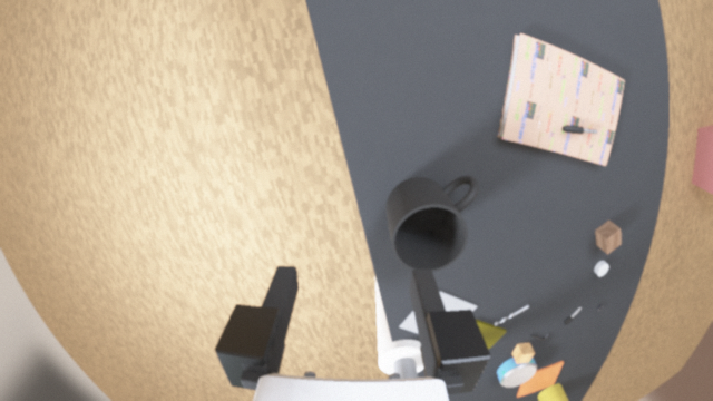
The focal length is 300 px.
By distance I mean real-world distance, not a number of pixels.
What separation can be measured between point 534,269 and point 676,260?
8.348ft

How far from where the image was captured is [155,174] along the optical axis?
120.4 cm

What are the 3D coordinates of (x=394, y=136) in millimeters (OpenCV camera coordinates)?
(45, -75, 340)

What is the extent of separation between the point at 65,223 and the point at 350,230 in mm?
1976

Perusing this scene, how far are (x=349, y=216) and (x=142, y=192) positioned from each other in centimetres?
106.3

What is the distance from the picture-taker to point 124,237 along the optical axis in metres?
1.355

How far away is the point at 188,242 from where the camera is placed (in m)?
1.342

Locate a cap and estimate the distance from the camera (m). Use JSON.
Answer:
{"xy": [601, 267], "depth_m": 0.399}

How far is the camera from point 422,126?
33.5 cm

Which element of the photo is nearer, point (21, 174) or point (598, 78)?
point (598, 78)

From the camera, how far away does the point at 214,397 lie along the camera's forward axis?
6.430ft

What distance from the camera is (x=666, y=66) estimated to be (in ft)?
0.874

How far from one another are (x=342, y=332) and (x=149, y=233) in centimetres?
119.3

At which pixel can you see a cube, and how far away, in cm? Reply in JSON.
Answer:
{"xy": [608, 236], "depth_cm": 35.3}

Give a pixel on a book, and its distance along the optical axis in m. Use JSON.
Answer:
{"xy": [559, 101], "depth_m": 0.299}

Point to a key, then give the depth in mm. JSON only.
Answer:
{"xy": [570, 318], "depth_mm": 457}

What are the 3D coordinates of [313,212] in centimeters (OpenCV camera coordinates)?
(-18.2, 5.0, 125.9)

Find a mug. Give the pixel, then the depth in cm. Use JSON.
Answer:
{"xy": [430, 226], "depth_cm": 38.0}

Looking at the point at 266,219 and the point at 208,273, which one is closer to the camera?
the point at 266,219

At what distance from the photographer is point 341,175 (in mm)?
1193

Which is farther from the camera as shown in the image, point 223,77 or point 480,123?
point 223,77

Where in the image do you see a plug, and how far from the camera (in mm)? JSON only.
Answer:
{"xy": [578, 129], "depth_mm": 301}

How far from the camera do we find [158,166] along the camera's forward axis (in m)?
1.189
